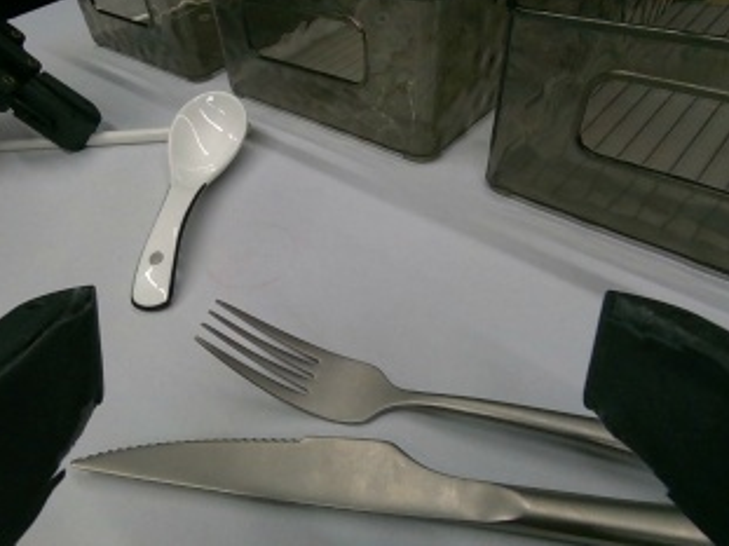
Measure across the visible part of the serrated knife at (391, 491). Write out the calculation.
Actual size ≈ 1.7 cm
Edge pixels: (388, 514), (397, 449)
Size in pixels = sqrt((397 - 388)^2 + (514 - 449)^2) = 66 px
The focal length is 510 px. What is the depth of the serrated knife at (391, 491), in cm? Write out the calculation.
Depth = focal length * actual size / size in pixels = 510 * 1.7 / 66 = 13.1 cm
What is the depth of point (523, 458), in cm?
13.9
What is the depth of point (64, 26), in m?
0.472
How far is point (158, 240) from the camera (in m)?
0.212
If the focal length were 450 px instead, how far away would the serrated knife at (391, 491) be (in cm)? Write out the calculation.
Depth = focal length * actual size / size in pixels = 450 * 1.7 / 66 = 11.6 cm
